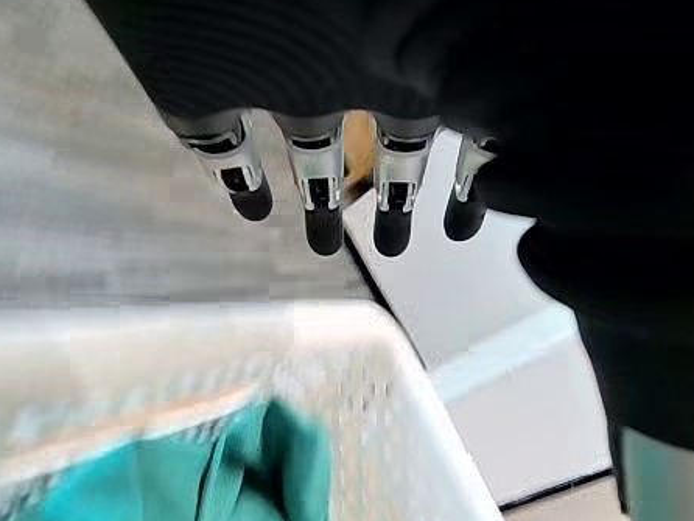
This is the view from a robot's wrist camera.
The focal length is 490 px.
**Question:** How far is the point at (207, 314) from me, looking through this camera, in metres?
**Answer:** Looks like 0.207 metres.

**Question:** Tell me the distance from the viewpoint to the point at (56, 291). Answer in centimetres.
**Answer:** About 72.8 centimetres from the camera.

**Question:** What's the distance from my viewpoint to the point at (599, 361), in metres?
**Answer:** Somewhere near 0.065 metres.

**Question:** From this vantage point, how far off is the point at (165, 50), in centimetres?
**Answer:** 7.6 centimetres or so.

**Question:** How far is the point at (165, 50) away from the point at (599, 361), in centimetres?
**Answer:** They're about 7.7 centimetres apart.

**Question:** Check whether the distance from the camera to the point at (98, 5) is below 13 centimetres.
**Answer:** Yes

